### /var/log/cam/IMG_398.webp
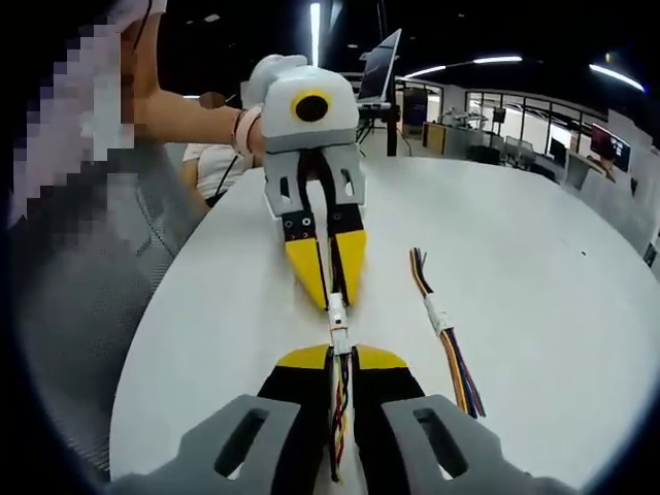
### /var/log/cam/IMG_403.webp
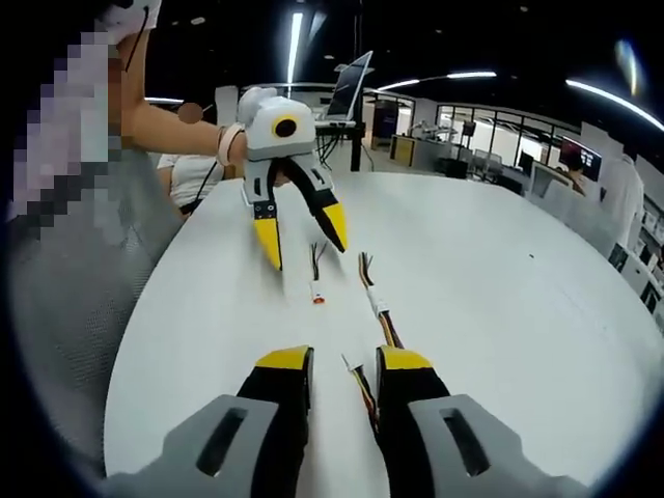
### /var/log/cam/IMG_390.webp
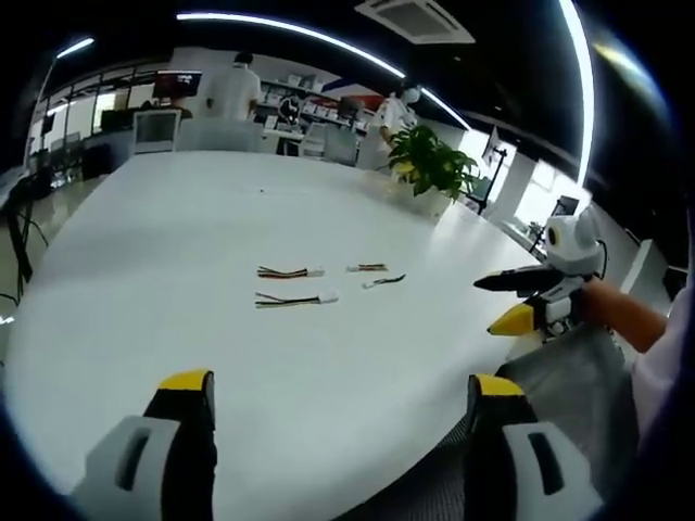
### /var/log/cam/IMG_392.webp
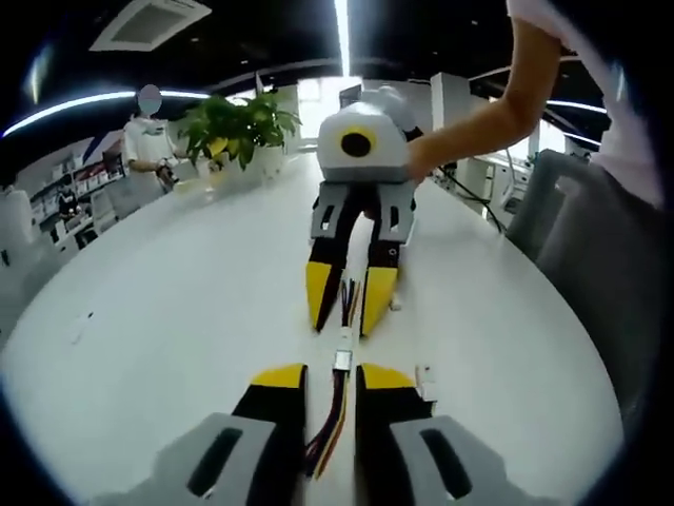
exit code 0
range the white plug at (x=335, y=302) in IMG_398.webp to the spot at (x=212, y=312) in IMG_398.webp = 10 cm
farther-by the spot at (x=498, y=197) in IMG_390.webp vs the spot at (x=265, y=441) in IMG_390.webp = 387 cm
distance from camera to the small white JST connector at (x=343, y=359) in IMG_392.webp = 13 cm
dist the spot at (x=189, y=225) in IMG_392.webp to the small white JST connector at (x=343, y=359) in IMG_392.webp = 43 cm
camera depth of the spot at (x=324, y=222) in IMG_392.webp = 18 cm
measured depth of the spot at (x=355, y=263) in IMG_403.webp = 25 cm
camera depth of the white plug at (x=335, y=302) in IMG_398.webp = 14 cm
